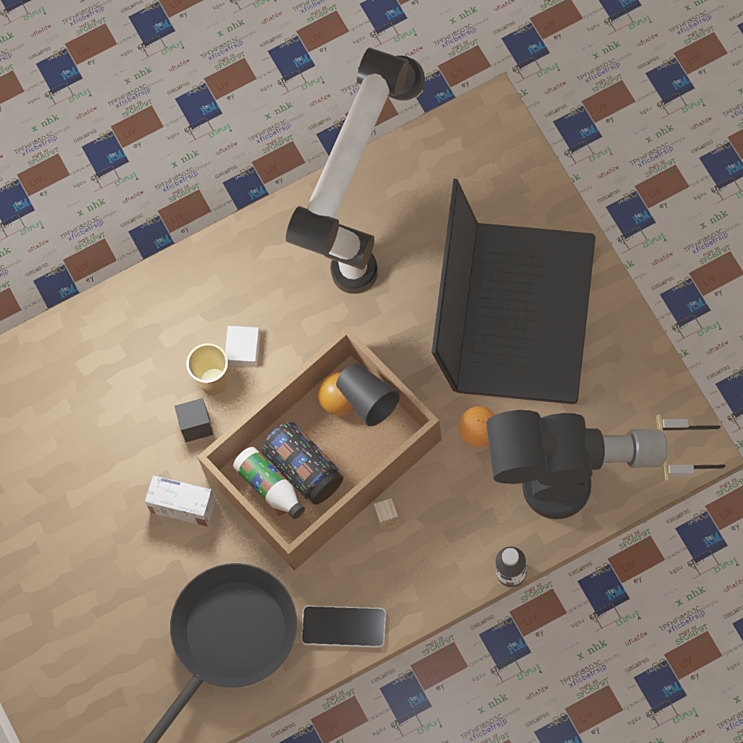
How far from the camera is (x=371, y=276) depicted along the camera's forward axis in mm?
5573

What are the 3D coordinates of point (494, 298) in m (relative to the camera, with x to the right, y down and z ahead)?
(0.239, -0.142, 5.565)

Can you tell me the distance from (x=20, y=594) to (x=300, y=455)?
60.3cm

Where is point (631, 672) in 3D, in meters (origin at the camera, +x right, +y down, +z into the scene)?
(0.540, 0.625, 5.932)

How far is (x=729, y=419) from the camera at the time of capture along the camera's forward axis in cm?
609.9

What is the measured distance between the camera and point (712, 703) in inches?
232.27

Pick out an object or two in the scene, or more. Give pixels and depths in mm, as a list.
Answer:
- bottle (267,482): 5365 mm
- pan (229,631): 5389 mm

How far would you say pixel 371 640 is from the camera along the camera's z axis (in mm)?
5361

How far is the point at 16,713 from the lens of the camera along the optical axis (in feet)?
17.613

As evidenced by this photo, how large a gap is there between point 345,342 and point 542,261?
0.429 m

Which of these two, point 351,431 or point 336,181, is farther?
point 351,431

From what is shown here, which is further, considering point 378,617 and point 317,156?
point 317,156

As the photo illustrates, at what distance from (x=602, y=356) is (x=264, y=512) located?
0.718 m

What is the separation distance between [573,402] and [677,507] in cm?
65.4

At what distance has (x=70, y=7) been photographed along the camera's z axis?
6.528 m

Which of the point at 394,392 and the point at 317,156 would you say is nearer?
the point at 394,392

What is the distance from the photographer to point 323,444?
5.500m

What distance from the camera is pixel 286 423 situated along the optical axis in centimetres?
539.7
